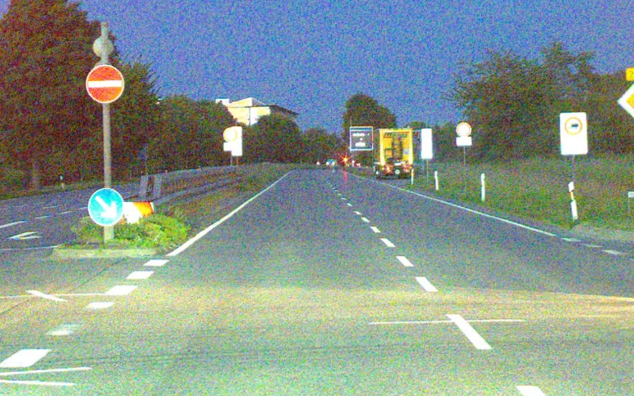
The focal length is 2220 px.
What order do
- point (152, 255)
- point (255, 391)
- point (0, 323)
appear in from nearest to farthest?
point (255, 391), point (0, 323), point (152, 255)

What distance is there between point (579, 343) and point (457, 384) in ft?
12.1

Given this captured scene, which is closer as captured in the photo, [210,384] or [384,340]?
[210,384]

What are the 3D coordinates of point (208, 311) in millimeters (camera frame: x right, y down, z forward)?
(-1098, 1140, 22437)

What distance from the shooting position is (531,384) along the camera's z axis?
1509 cm

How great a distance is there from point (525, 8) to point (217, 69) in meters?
34.0

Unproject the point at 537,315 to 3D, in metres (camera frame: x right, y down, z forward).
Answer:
(2.18, 1.15, 22.03)

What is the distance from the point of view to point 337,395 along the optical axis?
14.4 m

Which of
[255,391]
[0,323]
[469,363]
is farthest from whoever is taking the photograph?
[0,323]

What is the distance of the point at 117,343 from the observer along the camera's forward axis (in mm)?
18405

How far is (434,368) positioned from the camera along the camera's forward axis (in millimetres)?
16286

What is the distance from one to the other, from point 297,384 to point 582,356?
10.2ft

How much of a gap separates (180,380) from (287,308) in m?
7.28

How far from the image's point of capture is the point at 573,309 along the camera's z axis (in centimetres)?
2272

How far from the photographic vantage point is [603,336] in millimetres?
19338

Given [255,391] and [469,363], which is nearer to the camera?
[255,391]

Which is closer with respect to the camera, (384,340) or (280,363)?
(280,363)

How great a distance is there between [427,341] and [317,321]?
2.34 metres

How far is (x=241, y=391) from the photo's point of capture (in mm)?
14638

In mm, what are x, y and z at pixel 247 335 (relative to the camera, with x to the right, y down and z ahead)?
(-601, 1182, 19243)

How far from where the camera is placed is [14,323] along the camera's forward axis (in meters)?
20.7

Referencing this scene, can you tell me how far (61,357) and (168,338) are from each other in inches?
79.5

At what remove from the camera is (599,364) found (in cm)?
1669
